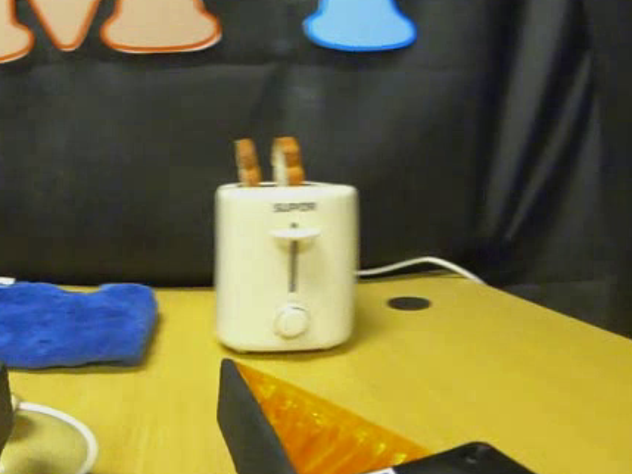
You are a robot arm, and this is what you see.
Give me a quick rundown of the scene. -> A white toaster with bread sticking out of the top stands on a yellowish table, with a blue cloth to its left. Black fabric hangs behind it, with pinkish-orange and blue shapes along the top. Dark gripper parts and a shiny orange piece are visible at the bottom.
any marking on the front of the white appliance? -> Dark brand lettering near the top
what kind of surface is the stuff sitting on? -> A yellowish, wood-look tabletop
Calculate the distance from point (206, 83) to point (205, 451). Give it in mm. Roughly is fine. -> 532 mm.
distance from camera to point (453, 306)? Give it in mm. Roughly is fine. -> 610 mm.
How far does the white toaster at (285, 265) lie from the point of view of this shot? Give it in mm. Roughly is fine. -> 435 mm.
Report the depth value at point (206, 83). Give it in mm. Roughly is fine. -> 614 mm.
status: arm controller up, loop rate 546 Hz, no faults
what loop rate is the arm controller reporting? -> It's reporting a loop rate of 546 Hz.
